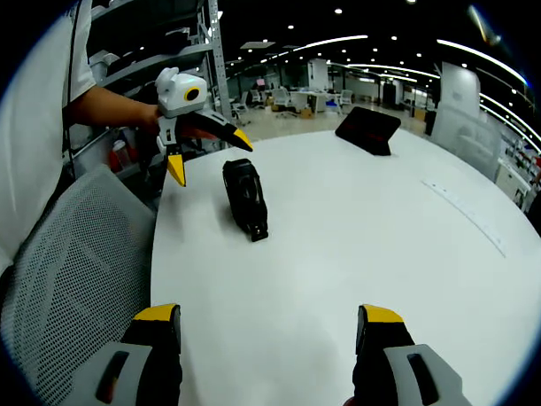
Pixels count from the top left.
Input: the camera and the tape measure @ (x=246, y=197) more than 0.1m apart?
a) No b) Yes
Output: b
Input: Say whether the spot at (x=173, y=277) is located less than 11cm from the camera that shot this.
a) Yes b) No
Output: b
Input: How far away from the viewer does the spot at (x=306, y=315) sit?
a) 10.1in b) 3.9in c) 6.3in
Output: c
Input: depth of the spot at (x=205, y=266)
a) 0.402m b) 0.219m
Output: b
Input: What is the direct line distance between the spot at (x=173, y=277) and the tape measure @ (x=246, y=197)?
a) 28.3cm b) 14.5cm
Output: b
